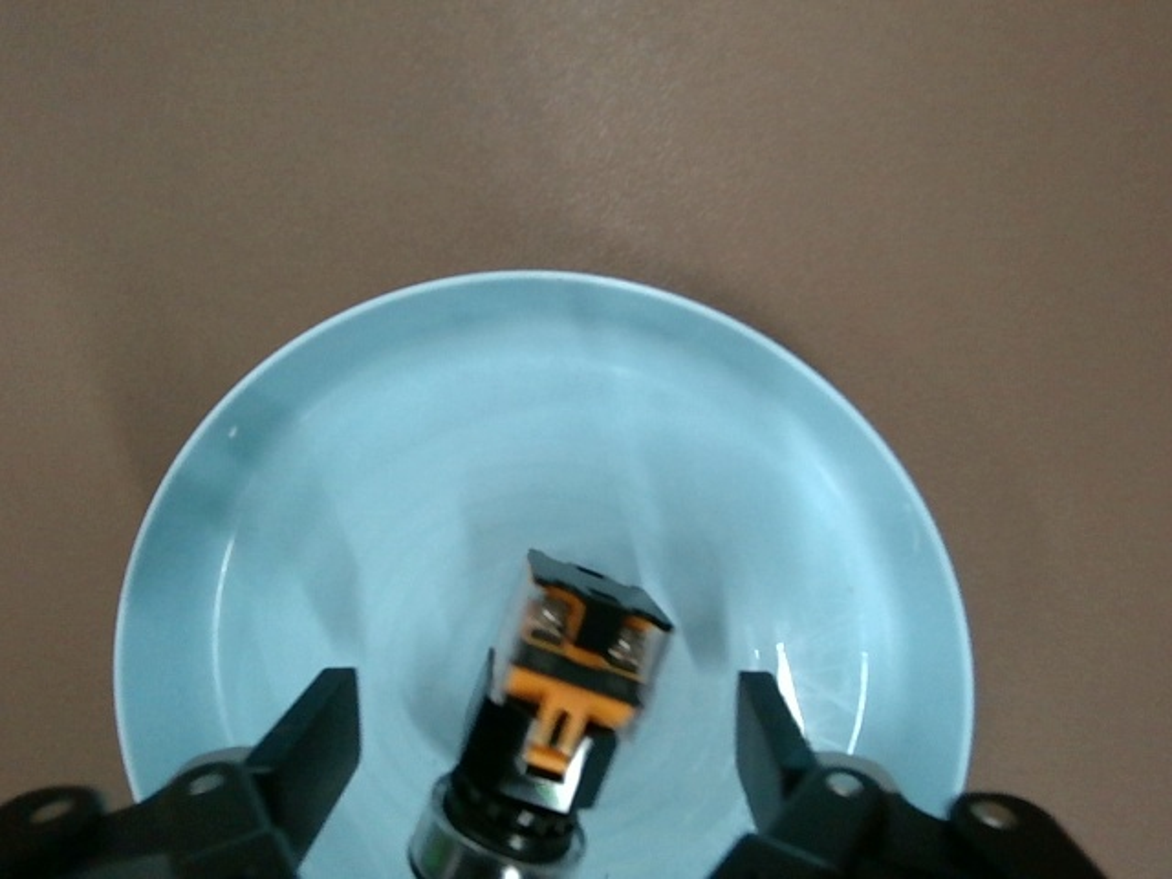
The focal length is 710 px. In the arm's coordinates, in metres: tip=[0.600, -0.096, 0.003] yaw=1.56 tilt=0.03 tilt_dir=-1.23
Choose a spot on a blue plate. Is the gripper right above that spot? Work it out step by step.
Blue plate: pixel (550, 405)
Where the gripper would land: (547, 715)
Error right in the picture ~ 0.003 m
Error up in the picture ~ 0.072 m
Picture right, in the arm's axes = (cos(yaw), sin(yaw)) = (cos(1.56), sin(1.56)) = (0.011, 1.000)
Picture up, in the arm's axes = (-sin(yaw), cos(yaw)) = (-1.000, 0.011)
Move = error right * picture right + error up * picture up = 0.003 * (0.011, 1.000) + 0.072 * (-1.000, 0.011) = (-0.072, 0.004) m
Target = tip + move = (0.600, -0.096) + (-0.072, 0.004) = (0.528, -0.092) m
Length of the move = sqrt((-0.072)**2 + 0.004**2) = 0.072 m
Lined up (within 0.02 m)? 0.072 >= 0.02, so no
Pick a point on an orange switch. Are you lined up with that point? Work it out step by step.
Orange switch: pixel (568, 680)
Where the gripper would land: (547, 715)
Error right in the picture ~ 0.009 m
Error up in the picture ~ 0.024 m
Picture right, in the arm's axes = (cos(yaw), sin(yaw)) = (cos(1.56), sin(1.56)) = (0.011, 1.000)
Picture up, in the arm's axes = (-sin(yaw), cos(yaw)) = (-1.000, 0.011)
Move = error right * picture right + error up * picture up = 0.009 * (0.011, 1.000) + 0.024 * (-1.000, 0.011) = (-0.024, 0.009) m
Target = tip + move = (0.600, -0.096) + (-0.024, 0.009) = (0.576, -0.087) m
Length of the move = sqrt((-0.024)**2 + 0.009**2) = 0.026 m
Lined up (within 0.02 m)? 0.026 >= 0.02, so no
